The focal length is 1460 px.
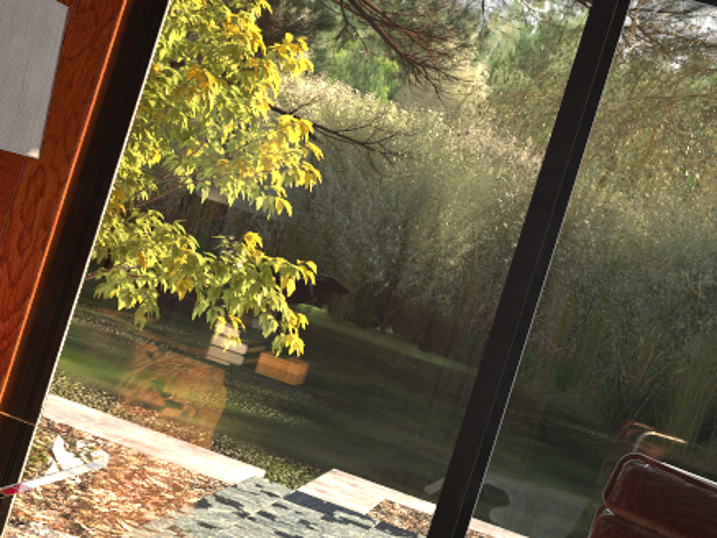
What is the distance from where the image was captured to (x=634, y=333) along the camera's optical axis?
3339 mm

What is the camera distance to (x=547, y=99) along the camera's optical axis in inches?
132

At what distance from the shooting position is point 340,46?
3.43 m

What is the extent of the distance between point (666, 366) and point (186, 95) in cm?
129

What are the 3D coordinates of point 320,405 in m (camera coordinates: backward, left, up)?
(-3.42, 0.09, -0.32)

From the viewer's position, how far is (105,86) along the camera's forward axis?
350 cm

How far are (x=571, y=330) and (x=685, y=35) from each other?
2.37 feet

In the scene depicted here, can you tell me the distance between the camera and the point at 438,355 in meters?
3.37

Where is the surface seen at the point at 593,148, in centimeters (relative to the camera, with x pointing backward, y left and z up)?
(-337, -54, 28)

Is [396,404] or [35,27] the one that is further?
[396,404]

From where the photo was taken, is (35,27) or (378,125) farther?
(378,125)

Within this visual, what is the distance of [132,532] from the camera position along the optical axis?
3.49 meters

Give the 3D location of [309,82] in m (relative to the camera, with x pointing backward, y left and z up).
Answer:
(-3.44, 0.12, 0.44)

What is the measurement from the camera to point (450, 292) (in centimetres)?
337

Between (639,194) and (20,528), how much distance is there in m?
1.68

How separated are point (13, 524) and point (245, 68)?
1241 millimetres

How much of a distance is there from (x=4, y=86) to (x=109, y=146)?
44.4 inches

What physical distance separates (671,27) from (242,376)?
128cm

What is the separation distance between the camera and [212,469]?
136 inches

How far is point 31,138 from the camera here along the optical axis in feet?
8.34
